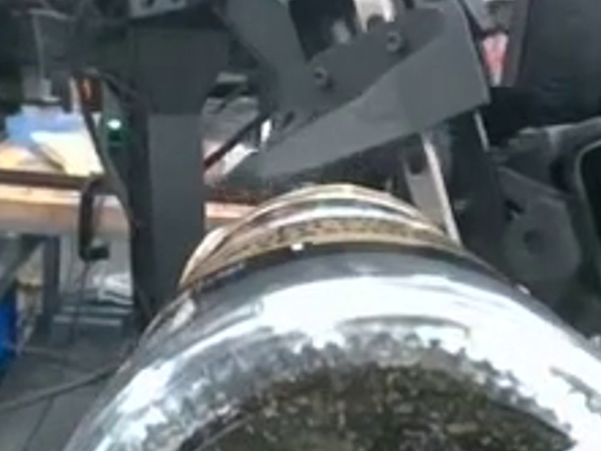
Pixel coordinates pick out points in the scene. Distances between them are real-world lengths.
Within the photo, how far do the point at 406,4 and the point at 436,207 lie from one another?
5.9 centimetres

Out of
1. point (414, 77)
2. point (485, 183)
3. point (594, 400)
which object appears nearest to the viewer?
point (594, 400)

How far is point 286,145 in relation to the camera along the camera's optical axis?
198mm

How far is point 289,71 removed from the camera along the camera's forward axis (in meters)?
0.260

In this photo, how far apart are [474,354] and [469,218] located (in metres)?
0.188

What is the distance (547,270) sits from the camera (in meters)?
0.247

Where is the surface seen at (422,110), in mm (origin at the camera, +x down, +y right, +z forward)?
(-28, 30, 224)

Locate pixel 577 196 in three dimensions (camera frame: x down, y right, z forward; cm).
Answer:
(-0.7, 7.5, 24.4)

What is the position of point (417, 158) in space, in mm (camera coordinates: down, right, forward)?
(-18, 32, 244)

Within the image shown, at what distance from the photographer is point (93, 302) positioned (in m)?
2.990

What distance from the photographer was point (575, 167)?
0.801 ft

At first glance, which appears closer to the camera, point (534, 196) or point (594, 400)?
point (594, 400)

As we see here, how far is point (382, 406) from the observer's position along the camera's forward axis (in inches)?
2.60

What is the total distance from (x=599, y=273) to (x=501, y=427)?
0.631 feet

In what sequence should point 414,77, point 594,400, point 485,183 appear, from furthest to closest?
point 485,183 > point 414,77 > point 594,400

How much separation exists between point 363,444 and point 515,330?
15 mm

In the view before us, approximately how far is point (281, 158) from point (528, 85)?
144 mm

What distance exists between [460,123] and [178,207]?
0.907 ft

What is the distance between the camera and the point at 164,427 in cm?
6.7

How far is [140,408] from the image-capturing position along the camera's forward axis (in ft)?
0.225

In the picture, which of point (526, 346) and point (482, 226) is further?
point (482, 226)

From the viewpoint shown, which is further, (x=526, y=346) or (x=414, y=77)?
(x=414, y=77)

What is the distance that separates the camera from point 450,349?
0.066m
